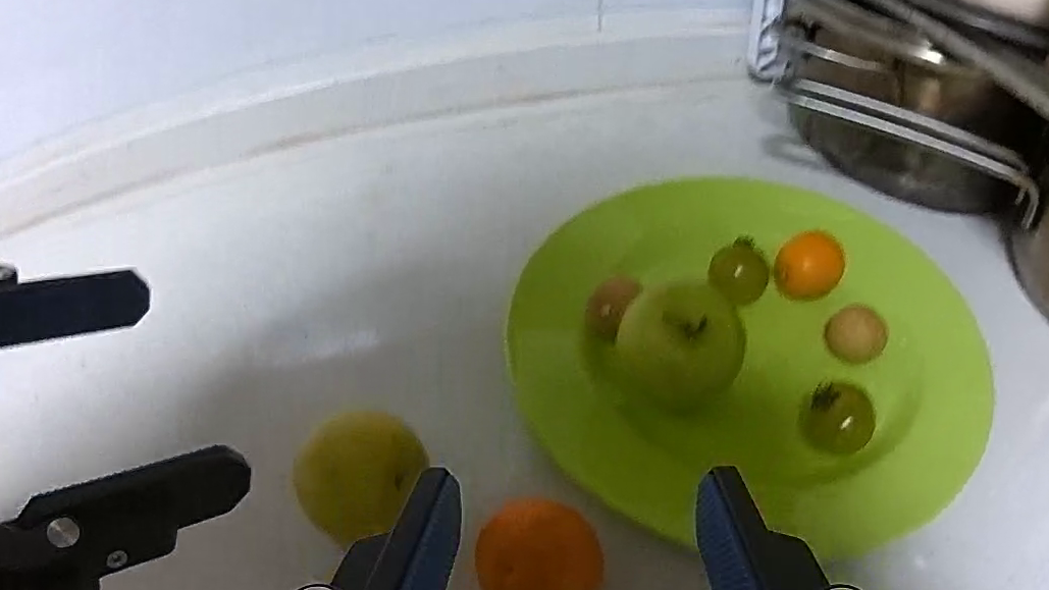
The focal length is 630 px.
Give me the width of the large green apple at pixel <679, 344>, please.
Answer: 5 centimetres.
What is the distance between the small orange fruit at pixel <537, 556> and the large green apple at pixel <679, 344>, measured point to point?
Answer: 9 centimetres.
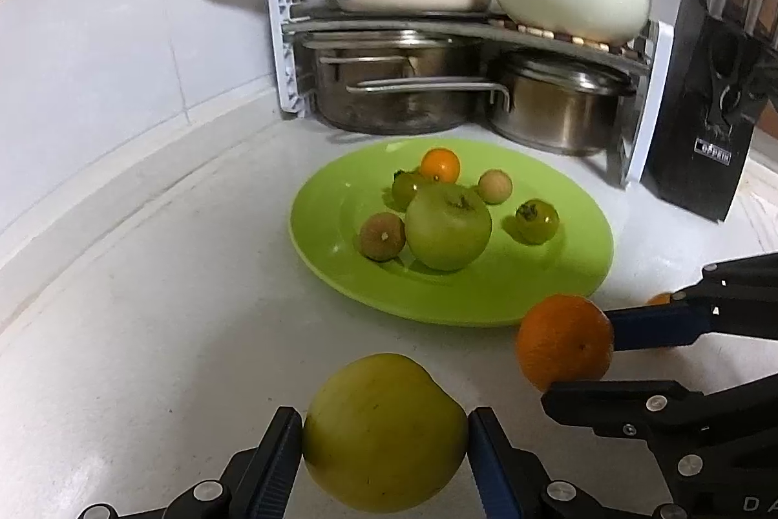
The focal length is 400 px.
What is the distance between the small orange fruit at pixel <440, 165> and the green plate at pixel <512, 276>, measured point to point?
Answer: 11 centimetres.
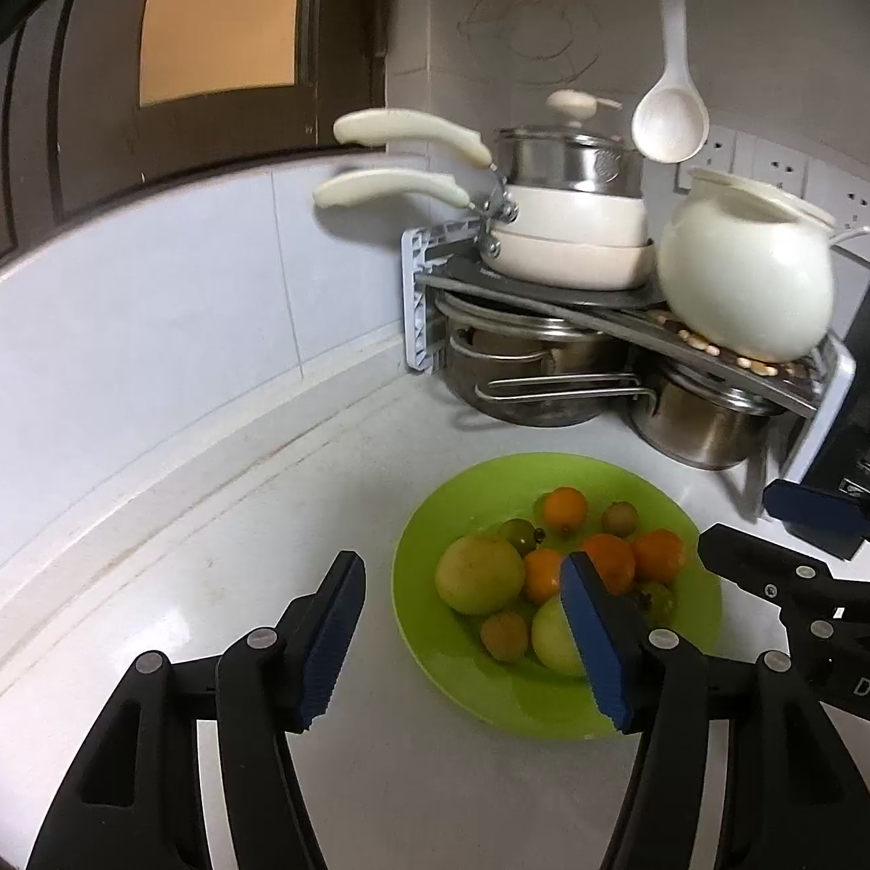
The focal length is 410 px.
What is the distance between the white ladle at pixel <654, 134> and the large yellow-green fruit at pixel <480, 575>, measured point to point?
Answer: 38 centimetres.
